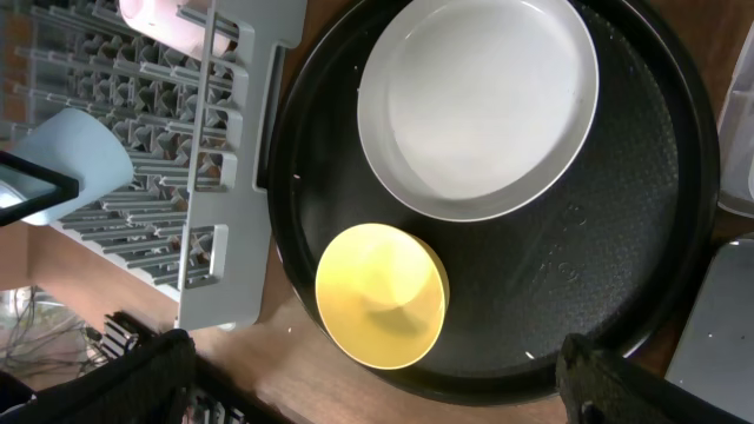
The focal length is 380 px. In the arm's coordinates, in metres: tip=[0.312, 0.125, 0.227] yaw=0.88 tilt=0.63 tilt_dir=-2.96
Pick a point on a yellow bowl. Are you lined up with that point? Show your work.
Yellow bowl: pixel (383, 290)
Where the gripper would land, going straight down: (521, 247)
Gap right in the picture ≈ -0.120 m
Gap up in the picture ≈ -0.049 m
Picture right, in the arm's axes = (cos(yaw), sin(yaw)) = (cos(0.88), sin(0.88)) = (0.637, 0.771)
Picture up, in the arm's axes = (-sin(yaw), cos(yaw)) = (-0.771, 0.637)
Move = gap right × picture right + gap up × picture up = -0.120 × (0.637, 0.771) + (-0.049) × (-0.771, 0.637) = (-0.039, -0.124) m
New position = tip + move = (0.312, 0.125) + (-0.039, -0.124) = (0.273, 0.001) m
Distance to move = √((-0.039)² + (-0.124)²) = 0.130 m
Lined up (within 0.02 m)? 0.130 ≥ 0.02, so no
